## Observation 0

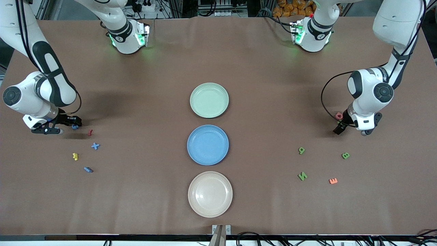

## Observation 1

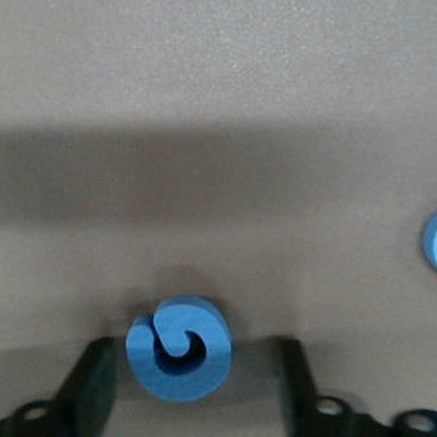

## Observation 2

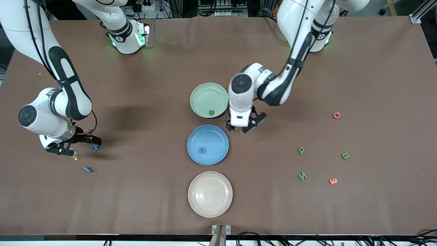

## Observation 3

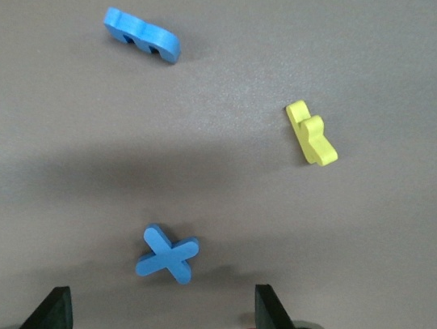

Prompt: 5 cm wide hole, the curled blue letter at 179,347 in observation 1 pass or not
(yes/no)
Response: yes

